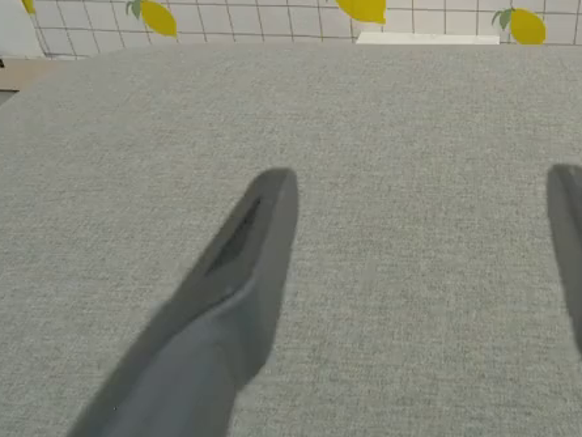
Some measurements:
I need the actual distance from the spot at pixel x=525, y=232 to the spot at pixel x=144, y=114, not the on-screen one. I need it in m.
Around 0.264 meters.
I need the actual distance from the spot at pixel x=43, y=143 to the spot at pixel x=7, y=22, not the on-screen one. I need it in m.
Around 0.861 meters.
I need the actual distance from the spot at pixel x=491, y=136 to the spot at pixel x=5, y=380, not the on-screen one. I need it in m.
Around 0.257 meters.
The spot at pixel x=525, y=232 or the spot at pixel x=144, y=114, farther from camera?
I'd go with the spot at pixel x=144, y=114.
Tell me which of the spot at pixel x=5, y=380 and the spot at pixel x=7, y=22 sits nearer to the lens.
The spot at pixel x=5, y=380, by the look of it.
